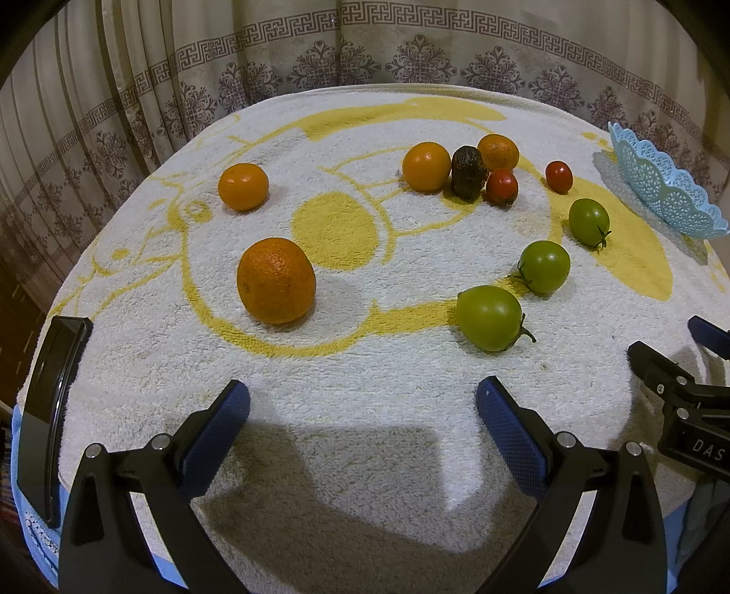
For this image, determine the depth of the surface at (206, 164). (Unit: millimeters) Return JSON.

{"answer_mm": 252}

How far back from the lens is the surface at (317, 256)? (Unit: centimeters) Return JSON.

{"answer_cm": 15.5}

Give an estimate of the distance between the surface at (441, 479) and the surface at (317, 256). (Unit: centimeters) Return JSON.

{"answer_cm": 12.7}

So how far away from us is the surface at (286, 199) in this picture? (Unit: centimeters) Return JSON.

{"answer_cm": 19.0}

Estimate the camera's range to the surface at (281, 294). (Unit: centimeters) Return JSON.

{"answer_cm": 11.0}

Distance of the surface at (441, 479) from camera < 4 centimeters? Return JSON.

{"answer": false}

